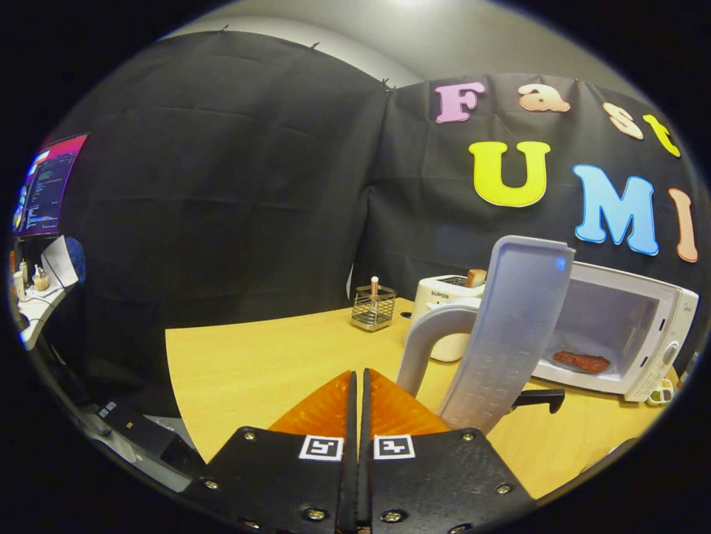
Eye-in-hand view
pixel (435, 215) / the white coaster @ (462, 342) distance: no white coaster in view
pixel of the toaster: (444, 297)
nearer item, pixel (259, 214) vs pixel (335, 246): pixel (259, 214)
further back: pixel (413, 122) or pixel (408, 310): pixel (413, 122)
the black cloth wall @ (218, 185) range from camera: 67.1 cm
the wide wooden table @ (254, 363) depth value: 37.7 cm
